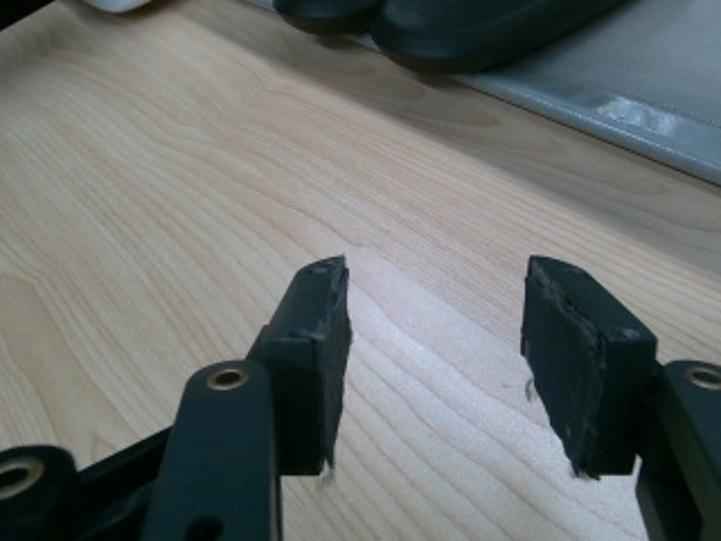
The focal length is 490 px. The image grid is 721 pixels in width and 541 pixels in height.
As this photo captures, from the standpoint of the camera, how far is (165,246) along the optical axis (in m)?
0.25

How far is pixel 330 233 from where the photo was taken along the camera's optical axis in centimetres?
22.4

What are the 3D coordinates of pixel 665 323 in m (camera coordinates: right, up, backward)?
(0.105, -0.018, -0.160)

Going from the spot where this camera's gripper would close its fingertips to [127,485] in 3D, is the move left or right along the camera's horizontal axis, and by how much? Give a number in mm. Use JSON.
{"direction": "left", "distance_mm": 48}

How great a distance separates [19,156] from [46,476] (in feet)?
1.14

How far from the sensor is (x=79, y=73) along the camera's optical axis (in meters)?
0.38

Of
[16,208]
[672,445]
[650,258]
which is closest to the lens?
[672,445]

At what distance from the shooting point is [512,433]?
0.15m

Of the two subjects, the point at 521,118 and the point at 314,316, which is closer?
the point at 314,316

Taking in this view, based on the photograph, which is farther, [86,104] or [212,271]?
[86,104]

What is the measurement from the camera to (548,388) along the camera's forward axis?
9.0cm

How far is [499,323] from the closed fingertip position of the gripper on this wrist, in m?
0.07

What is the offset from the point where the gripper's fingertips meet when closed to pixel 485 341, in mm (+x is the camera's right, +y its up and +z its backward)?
(28, -17, -63)

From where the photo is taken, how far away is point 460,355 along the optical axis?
6.84 inches

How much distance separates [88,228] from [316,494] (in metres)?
0.20

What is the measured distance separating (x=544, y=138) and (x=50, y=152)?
0.30 m

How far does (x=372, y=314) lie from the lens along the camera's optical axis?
19.4 centimetres

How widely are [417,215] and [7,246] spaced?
22.9 centimetres

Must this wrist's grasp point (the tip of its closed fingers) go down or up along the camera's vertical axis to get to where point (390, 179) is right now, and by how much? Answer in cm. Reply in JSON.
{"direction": "up", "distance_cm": 5.2}

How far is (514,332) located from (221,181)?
17.3 cm

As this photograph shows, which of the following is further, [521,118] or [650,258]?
[521,118]

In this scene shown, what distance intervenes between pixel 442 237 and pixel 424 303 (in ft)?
0.11

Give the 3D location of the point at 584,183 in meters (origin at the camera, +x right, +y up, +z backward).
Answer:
(0.096, 0.037, -0.202)

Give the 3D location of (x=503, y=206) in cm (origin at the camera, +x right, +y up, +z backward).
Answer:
(6.2, 2.8, -20.7)

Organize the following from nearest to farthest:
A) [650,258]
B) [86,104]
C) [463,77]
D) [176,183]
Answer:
[650,258] → [463,77] → [176,183] → [86,104]

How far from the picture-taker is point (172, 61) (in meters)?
0.36

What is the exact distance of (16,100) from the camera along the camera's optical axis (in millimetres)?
384
